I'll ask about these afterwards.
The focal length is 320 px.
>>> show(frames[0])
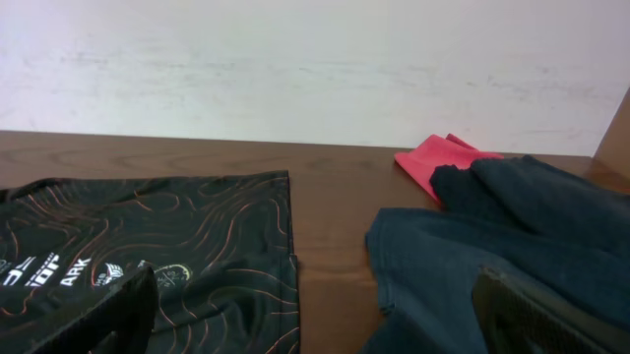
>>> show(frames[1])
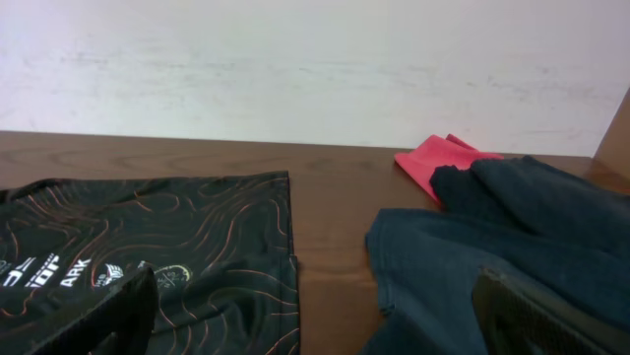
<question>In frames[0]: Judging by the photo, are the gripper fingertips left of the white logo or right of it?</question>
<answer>right</answer>
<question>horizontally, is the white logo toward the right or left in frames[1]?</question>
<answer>left</answer>
